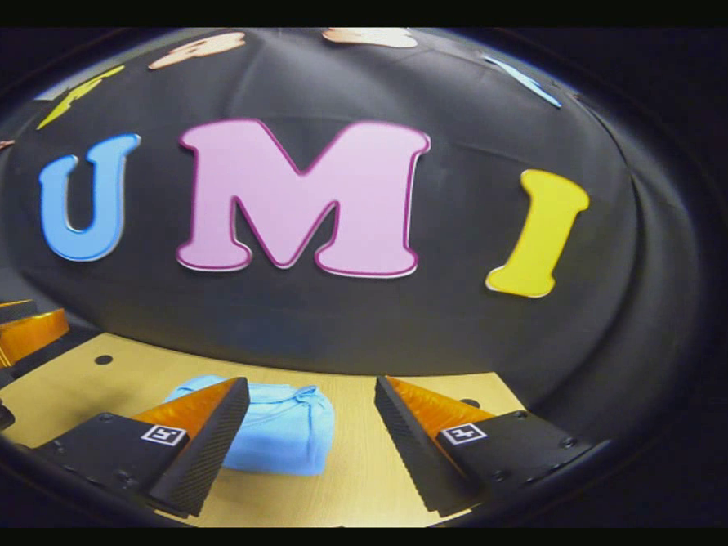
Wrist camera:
Q: Tell me how far it is between the folded shirt near (284, 432) and the spot at (214, 129). Answer in cm. Answer in JSON.
A: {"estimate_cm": 57.9}
Q: Find the depth of the folded shirt near (284, 432). Answer in cm. Answer in JSON.
A: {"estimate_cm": 35.5}
Q: Which is more close to camera, the spot at (415, 91) or the spot at (222, 346)? Answer in JSON.
A: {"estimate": "spot at (415, 91)"}
